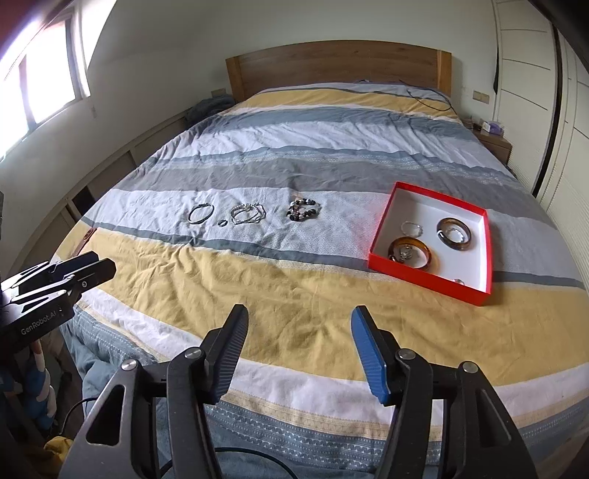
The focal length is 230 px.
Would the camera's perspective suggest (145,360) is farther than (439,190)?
No

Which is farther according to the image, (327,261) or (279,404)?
(327,261)

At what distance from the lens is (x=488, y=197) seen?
0.42 meters

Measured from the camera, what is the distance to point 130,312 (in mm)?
327

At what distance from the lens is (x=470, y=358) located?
0.21 meters

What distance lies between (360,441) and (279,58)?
6.962 ft

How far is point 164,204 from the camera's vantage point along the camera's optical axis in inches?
22.24

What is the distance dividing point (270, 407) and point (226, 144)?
92.1 centimetres

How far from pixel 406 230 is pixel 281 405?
1.128 feet

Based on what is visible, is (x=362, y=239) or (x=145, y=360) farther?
(x=362, y=239)

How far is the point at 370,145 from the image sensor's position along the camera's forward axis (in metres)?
0.66

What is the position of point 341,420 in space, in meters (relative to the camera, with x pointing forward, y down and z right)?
(0.194, 0.183, 0.045)

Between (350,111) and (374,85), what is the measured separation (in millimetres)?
481

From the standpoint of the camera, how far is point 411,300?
29.3 cm

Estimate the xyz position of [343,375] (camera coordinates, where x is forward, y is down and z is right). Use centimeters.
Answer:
(23.7, 14.7, 5.1)

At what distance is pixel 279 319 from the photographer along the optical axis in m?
0.30

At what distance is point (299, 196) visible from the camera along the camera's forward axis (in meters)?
0.49

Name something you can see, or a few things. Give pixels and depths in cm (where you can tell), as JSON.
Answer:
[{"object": "nightstand", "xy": [493, 142]}, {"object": "red box", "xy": [427, 278], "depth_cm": 28.6}, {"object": "thin silver ring", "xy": [412, 227]}, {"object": "dark beaded bracelet", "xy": [303, 210]}]
